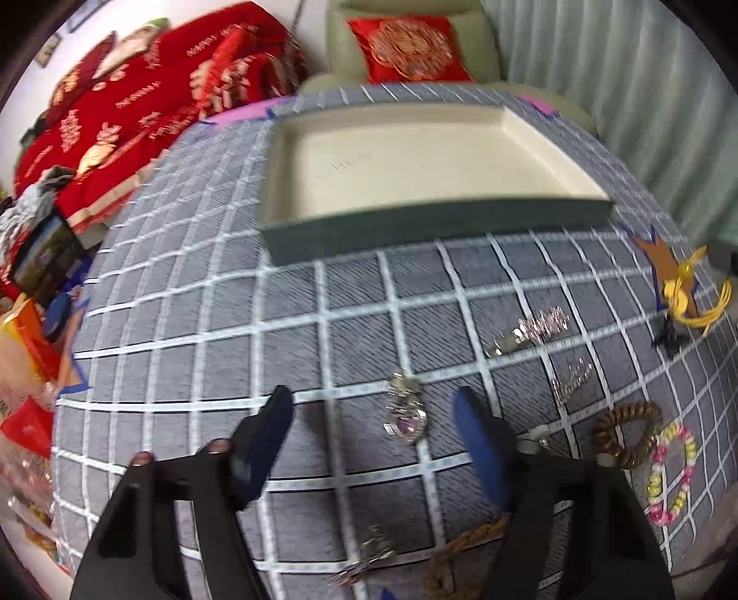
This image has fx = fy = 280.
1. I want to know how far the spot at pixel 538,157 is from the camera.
0.248 m
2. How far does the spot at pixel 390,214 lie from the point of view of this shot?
0.151 m
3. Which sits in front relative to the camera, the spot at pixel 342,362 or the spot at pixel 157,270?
the spot at pixel 342,362
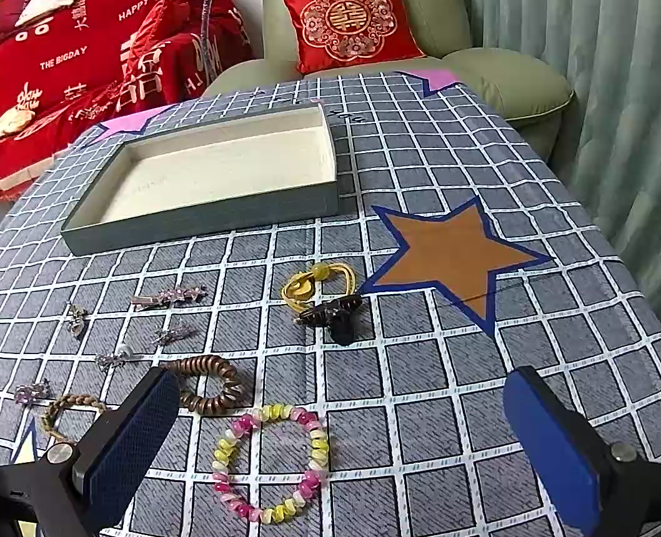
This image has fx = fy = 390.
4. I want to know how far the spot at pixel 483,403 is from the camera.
0.206 m
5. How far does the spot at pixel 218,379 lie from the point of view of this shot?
0.237 m
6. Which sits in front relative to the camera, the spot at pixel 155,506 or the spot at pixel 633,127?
the spot at pixel 155,506
